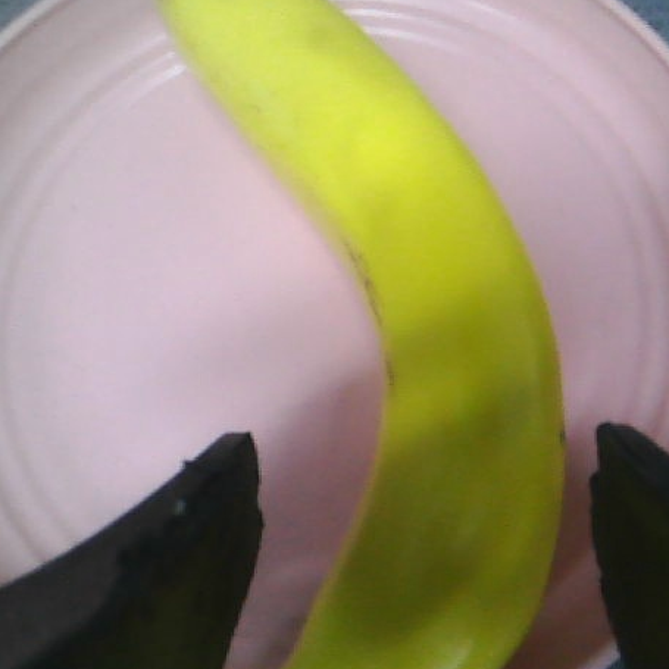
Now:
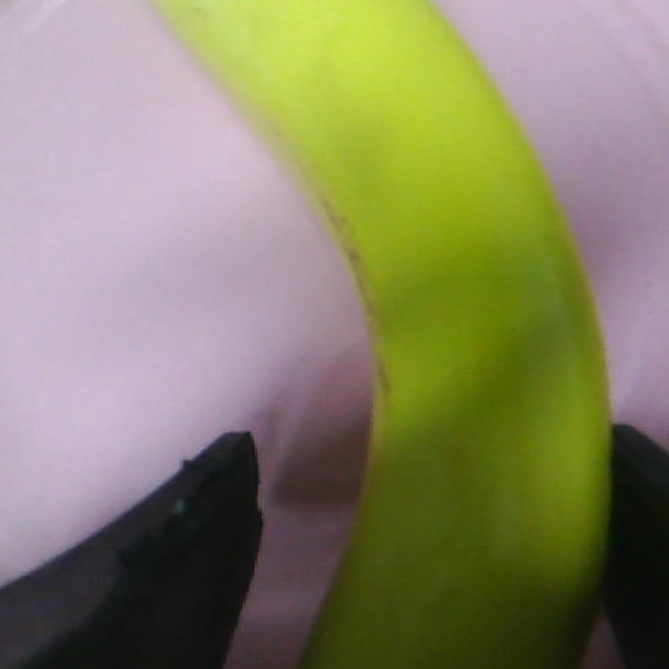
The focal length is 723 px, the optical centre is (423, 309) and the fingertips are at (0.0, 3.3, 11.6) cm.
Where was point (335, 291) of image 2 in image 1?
[355, 325]
